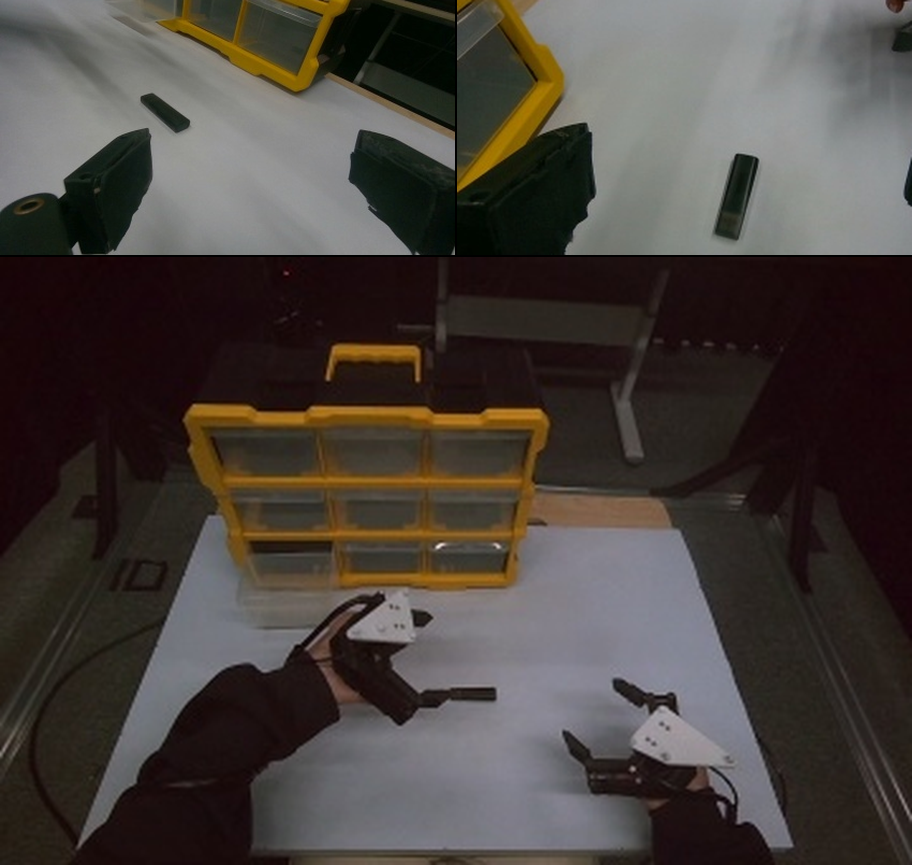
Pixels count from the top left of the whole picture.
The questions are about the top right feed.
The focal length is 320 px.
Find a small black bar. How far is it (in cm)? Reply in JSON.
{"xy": [736, 195], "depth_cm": 21.8}
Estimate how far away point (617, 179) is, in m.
0.239
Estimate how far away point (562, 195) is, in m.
0.074
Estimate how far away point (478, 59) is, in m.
0.212
